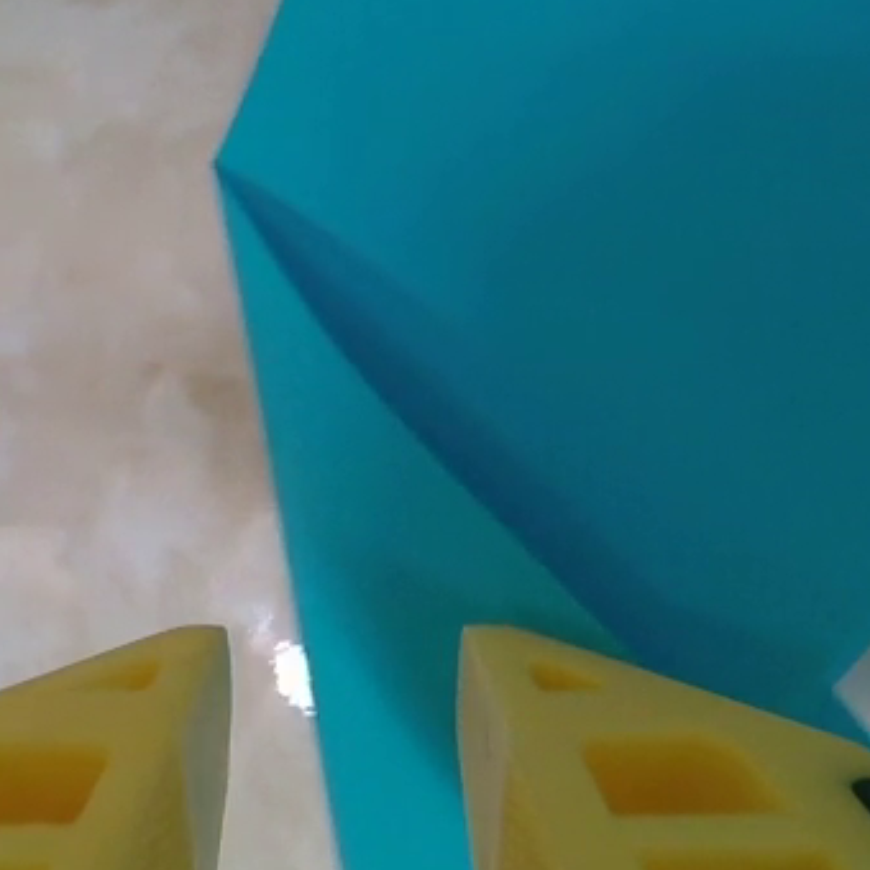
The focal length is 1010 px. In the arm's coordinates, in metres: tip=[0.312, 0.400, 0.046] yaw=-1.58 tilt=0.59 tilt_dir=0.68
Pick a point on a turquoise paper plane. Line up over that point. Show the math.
Turquoise paper plane: pixel (689, 159)
Going straight down, the gripper lands at: (440, 588)
Offset right in the image ≈ 0.029 m
Offset up in the image ≈ 0.050 m
Image right, in the arm's axes = (cos(yaw), sin(yaw)) = (cos(-1.58), sin(-1.58)) = (-0.009, -1.000)
Image up, in the arm's axes = (-sin(yaw), cos(yaw)) = (1.000, -0.009)
Move = offset right · image right + offset up · image up = 0.029 · (-0.009, -1.000) + 0.050 · (1.000, -0.009) = (0.050, -0.029) m
Goal = tip + move = (0.312, 0.400) + (0.050, -0.029) = (0.362, 0.371) m
Distance to move = √(0.050² + (-0.029)²) = 0.058 m
Lined up before moving (within 0.02 m)? 0.058 ≥ 0.02, so no
